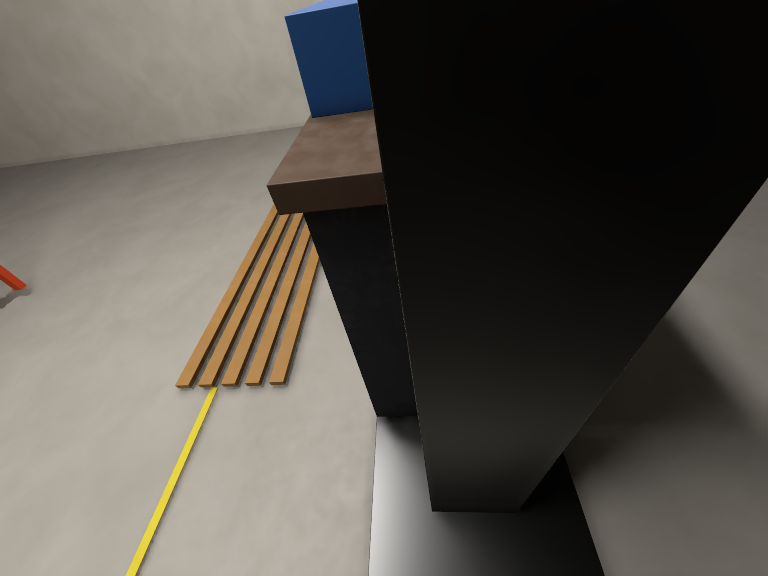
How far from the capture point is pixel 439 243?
0.222m

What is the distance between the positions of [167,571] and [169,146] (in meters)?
4.230

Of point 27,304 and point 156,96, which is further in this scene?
point 156,96

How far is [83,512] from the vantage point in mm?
1018

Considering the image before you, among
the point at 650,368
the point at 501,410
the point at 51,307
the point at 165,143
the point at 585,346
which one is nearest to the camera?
the point at 585,346

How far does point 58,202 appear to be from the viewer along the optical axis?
2.955 metres

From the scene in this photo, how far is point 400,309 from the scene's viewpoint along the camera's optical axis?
668mm

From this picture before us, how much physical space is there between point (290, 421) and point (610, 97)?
4.012ft

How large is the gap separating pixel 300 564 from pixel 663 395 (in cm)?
121.2

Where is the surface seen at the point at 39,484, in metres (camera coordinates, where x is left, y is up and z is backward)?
(1.199, -0.684, -1.102)

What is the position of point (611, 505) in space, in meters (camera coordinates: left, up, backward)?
(-0.610, -0.583, -0.849)

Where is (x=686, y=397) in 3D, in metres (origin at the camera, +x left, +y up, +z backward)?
(-0.969, -0.351, -1.014)

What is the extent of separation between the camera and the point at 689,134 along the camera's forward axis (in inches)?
6.54

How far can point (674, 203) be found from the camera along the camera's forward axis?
0.194 m

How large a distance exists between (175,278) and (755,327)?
266.9 cm

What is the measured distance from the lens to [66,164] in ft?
12.436

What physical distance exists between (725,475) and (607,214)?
3.833 feet

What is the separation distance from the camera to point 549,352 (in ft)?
1.018

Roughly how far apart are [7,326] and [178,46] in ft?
9.566

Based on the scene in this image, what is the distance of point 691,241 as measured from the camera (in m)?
0.213

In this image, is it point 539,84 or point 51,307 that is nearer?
point 539,84

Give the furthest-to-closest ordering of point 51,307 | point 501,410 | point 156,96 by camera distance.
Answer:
point 156,96 → point 51,307 → point 501,410

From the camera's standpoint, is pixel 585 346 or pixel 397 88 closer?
pixel 397 88
